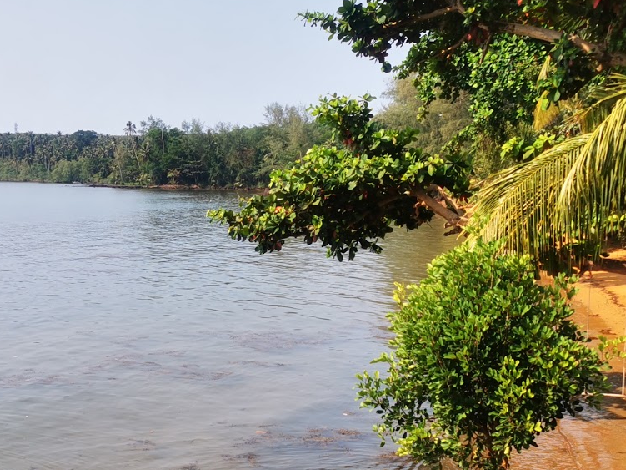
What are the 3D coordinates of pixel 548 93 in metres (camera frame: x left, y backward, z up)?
(-3.01, -12.66, 1.81)

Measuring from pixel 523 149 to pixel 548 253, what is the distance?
1499mm

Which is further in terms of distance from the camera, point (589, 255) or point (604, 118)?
point (589, 255)

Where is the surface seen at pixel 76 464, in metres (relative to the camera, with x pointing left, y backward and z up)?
(4.21, -16.10, -4.09)

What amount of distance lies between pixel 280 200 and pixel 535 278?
421 centimetres

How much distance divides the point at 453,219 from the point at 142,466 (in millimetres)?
6918

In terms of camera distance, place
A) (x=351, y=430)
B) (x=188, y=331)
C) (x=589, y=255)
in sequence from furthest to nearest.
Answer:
(x=188, y=331) > (x=351, y=430) > (x=589, y=255)

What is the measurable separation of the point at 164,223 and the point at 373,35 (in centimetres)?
5857

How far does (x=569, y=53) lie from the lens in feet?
40.7

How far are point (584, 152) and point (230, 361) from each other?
16972 mm

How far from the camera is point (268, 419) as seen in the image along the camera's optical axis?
18.8 m

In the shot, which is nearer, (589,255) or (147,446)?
(589,255)

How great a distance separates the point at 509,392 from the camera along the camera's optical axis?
9.15m

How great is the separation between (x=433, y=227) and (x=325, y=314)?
2718 cm

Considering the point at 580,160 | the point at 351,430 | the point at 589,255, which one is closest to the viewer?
the point at 580,160

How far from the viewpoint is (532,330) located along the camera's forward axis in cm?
934

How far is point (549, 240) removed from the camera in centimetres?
1021

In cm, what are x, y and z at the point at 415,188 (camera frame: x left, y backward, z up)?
(-139, -1317, 63)

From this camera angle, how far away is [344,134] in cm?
1341

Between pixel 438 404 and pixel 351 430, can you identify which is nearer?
pixel 438 404

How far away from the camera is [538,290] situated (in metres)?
9.85

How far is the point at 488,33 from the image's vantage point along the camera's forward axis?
561 inches

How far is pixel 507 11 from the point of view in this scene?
13.9 m
